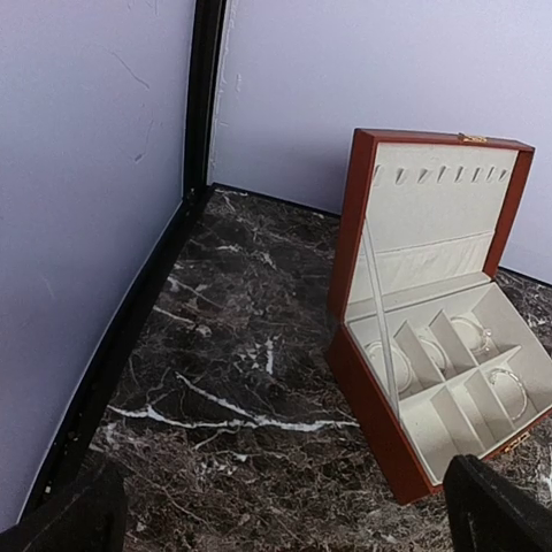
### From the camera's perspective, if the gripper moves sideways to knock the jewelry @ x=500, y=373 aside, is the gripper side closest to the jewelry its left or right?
right

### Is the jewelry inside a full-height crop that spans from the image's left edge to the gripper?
no

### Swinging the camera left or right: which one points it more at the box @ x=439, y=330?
right

